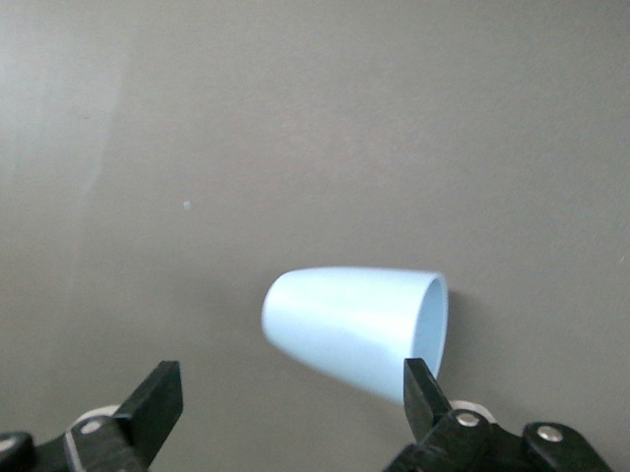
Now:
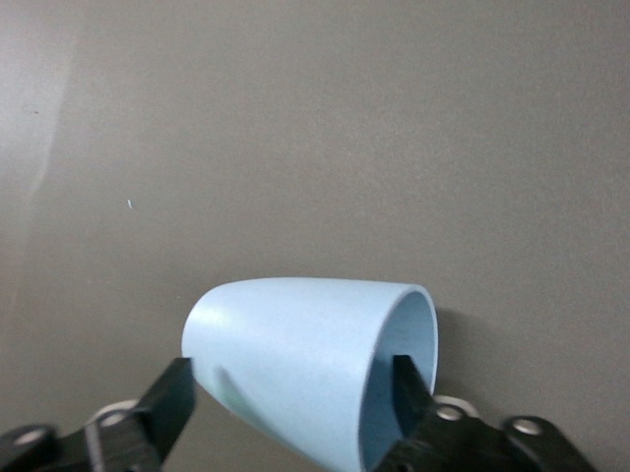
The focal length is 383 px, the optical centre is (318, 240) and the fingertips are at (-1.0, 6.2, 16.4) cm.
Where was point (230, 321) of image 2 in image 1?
[303, 303]
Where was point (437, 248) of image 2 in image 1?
[450, 239]
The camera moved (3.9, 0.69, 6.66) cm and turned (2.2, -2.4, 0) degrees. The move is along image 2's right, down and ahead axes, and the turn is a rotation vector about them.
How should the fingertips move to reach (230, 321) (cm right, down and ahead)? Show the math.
Match in image 1: (303, 303)
Lens distortion: small
Corrected for the turn = (303, 303) rotated by (-2.2, 2.4, 0) degrees = (319, 318)
Shift in x = 319 - 230 = 89 px
Pixels from centre = 319 - 318 = 1 px
Depth = (focal length * move right - pixels from centre * move ahead) / shift = (383 * 3.9 - 1 * 6.66) / 89 = (1493.7 - 6.66) / 89 = 1487.04 / 89 = 16.7 cm
Right of the camera = (x - centre x) * depth / focal length = (230 - 318) * 16.7 / 383 = -3.8 cm
Down from the camera = (y - centre y) * depth / focal length = (321 - 240) * 16.7 / 383 = 3.5 cm
From the fingertips = (right, down, depth) - fingertips = (-3.8, 3.5, 16.7) - (-1.0, 6.2, 16.4) = (-2.8, -2.7, 0.3) cm
If I closed now, would that point be between the fingertips? no
